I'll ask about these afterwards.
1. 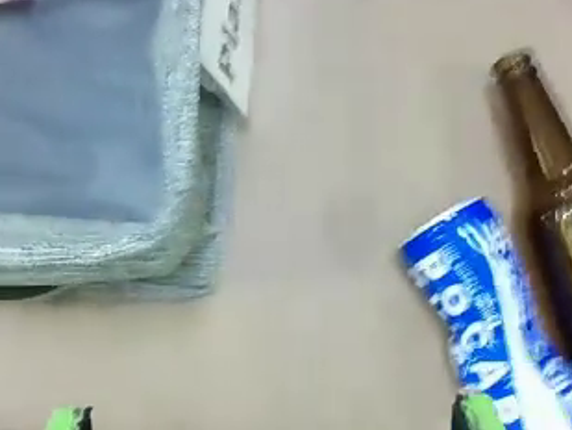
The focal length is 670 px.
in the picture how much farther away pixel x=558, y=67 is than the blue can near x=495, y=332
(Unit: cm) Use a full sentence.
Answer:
The depth of pixel x=558, y=67 exceeds that of the blue can near x=495, y=332 by 8.4 centimeters.
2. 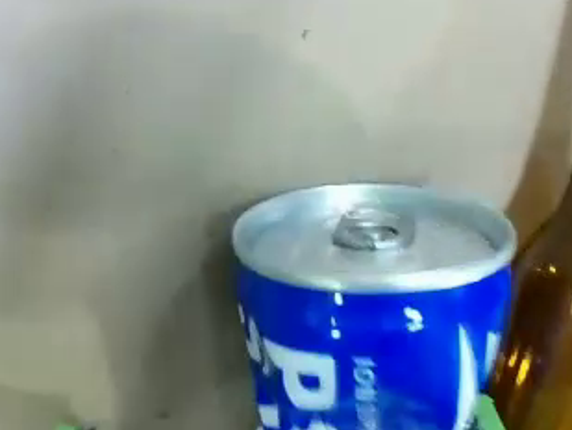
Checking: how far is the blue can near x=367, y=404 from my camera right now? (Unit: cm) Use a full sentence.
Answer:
Along the camera's viewing axis, the blue can near x=367, y=404 is 10.6 centimeters out.
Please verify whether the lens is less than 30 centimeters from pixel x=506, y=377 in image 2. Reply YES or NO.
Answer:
YES.
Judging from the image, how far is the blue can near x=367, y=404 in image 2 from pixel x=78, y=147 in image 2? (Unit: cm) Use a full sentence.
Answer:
distance from the blue can near x=367, y=404 in image 2 to pixel x=78, y=147 in image 2 is roughly 7.1 centimeters
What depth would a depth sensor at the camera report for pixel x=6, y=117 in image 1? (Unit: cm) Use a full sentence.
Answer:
Pixel x=6, y=117 in image 1 sits 34.5 centimeters from the camera.
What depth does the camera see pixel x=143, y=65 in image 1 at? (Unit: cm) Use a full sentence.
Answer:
Pixel x=143, y=65 in image 1 lies at roughly 35.9 centimeters from the camera.
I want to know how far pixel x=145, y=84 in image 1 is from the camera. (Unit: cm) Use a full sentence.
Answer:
The distance from the camera to pixel x=145, y=84 in image 1 comes out to 35.6 centimeters.
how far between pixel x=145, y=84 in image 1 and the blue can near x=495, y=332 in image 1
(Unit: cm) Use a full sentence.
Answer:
The real-world distance between pixel x=145, y=84 in image 1 and the blue can near x=495, y=332 in image 1 is approximately 22.3 centimeters.
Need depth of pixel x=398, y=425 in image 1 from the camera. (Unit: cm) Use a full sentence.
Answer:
Pixel x=398, y=425 in image 1 has a depth from the camera of 32.5 centimeters.
